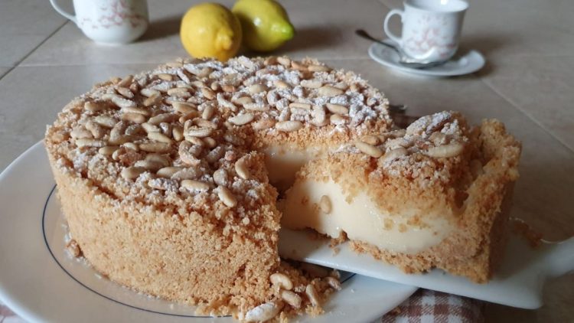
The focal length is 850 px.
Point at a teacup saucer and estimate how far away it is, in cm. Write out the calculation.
Position in the image: (436, 71)
Edge pixels: (369, 54), (484, 65)
Size in pixels = √((484 − 369)² + (65 − 54)²) = 116 px
True size ≈ 11.5 cm
Distance from the camera = focal length × true size ÷ size in pixels = 850 × 11.5 ÷ 116 = 84.3 cm
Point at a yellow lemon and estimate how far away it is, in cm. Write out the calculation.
Position in the image: (210, 31)
Edge pixels: (181, 19), (240, 44)
Size in pixels = √((240 − 181)² + (44 − 19)²) = 64 px
True size ≈ 5.9 cm
Distance from the camera = focal length × true size ÷ size in pixels = 850 × 5.9 ÷ 64 = 78.4 cm
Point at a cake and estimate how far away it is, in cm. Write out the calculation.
Position in the image: (203, 176)
Edge pixels: (69, 228), (387, 106)
Size in pixels = √((387 − 69)² + (228 − 106)²) = 341 px
True size ≈ 21.2 cm
Distance from the camera = focal length × true size ÷ size in pixels = 850 × 21.2 ÷ 341 = 52.8 cm
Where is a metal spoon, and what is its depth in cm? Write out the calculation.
Position in the image: (401, 53)
Edge pixels: (355, 31), (441, 64)
Size in pixels = √((441 − 355)² + (64 − 31)²) = 92 px
True size ≈ 9.2 cm
Distance from the camera = focal length × true size ÷ size in pixels = 850 × 9.2 ÷ 92 = 85.0 cm
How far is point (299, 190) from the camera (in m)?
0.55
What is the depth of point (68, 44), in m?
0.89
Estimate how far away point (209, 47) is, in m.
0.79
